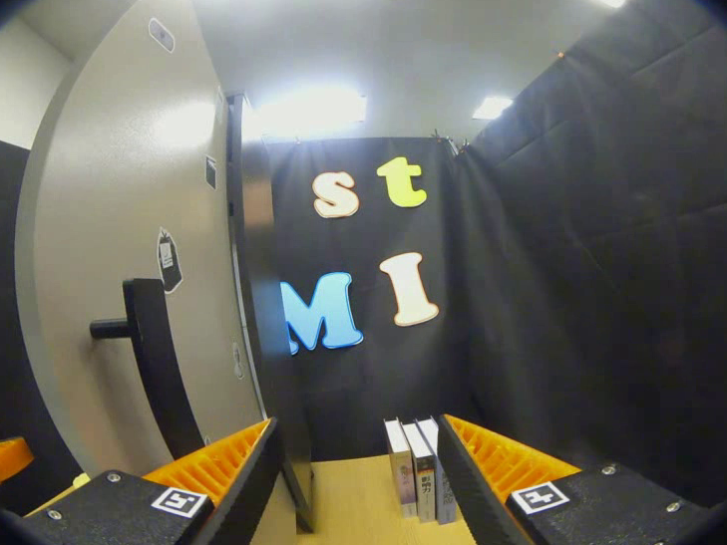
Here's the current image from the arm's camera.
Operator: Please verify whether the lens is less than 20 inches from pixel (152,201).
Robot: Yes.
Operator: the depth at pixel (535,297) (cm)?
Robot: Its depth is about 84.4 centimetres.
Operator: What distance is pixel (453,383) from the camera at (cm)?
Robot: Around 96.9 centimetres.
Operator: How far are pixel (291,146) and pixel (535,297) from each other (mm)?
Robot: Roughly 1204 millimetres.
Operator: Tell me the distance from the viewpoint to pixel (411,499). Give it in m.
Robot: Roughly 0.433 metres.
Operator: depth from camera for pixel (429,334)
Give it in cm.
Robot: 101.6 centimetres or so.
